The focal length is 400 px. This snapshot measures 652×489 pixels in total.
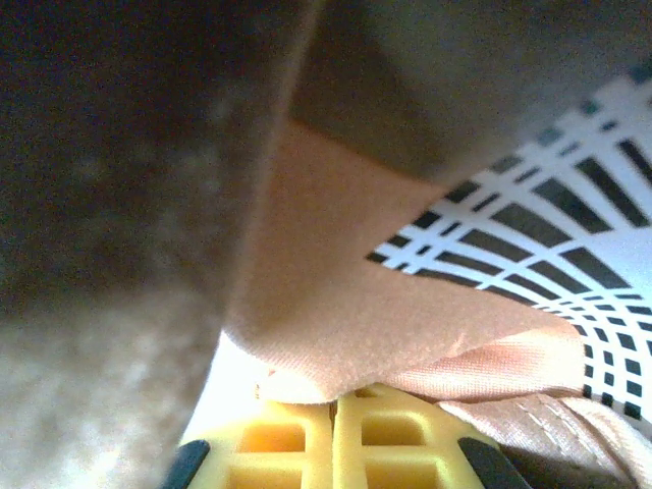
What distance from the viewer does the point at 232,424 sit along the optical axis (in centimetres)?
7.0

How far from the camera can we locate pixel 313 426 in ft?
0.225

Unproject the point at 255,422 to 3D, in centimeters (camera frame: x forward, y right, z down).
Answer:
(7.1, -1.3, 3.2)

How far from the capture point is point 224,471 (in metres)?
0.057

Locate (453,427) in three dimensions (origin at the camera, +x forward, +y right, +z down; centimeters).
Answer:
(6.6, 2.1, 3.1)

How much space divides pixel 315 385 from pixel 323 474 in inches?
0.70

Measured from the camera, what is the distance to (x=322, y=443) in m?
0.063

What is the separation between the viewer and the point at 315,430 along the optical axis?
6.7 cm

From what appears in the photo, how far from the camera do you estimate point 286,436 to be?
2.85 inches

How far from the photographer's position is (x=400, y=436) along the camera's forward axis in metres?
0.072

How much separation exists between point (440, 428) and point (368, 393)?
0.018 meters

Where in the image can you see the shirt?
(335,306)

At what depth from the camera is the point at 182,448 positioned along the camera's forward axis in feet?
0.202
